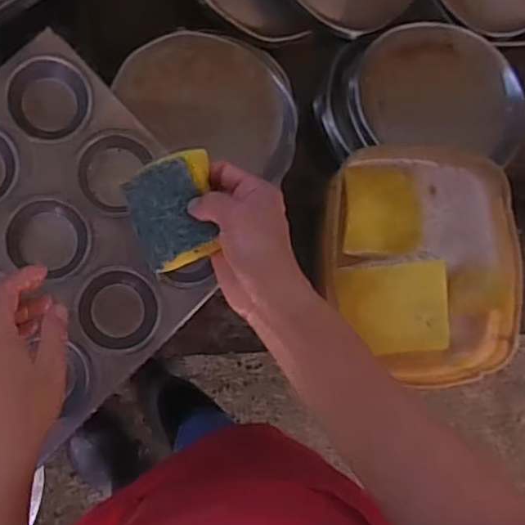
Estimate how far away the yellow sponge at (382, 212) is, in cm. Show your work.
Opposite edges: (382, 164), (382, 259)
Actual size ~ 8.5 cm
Size in pixels = 259 - 164 = 95 px
Focal length ~ 620 px
Depth = focal length * actual size / size in pixels = 620 * 8.5 / 95 = 55.5 cm
